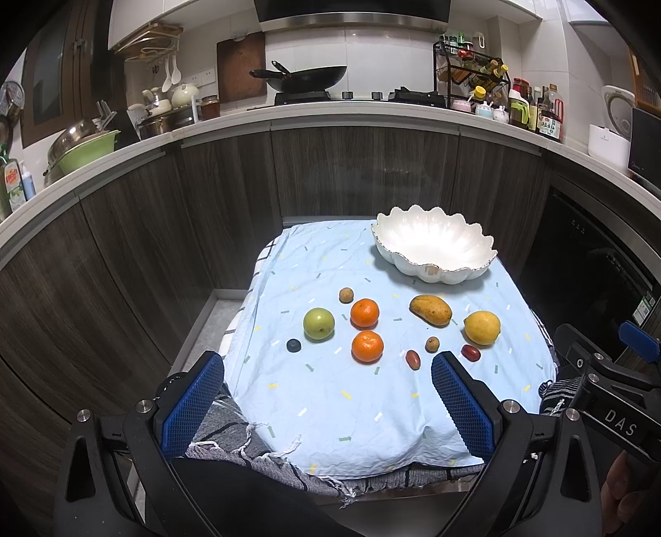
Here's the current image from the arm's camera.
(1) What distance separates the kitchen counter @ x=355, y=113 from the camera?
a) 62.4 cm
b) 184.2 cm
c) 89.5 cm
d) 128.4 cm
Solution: a
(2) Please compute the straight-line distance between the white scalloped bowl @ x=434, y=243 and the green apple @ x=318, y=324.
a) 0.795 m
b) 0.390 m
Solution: b
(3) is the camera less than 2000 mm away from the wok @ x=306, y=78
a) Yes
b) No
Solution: a
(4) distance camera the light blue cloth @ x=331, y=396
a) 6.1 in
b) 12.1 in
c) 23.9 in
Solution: b
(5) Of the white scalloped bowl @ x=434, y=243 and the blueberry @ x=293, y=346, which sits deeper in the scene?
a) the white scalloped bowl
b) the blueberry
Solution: a
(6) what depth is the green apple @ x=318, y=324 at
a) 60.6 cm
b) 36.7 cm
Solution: b
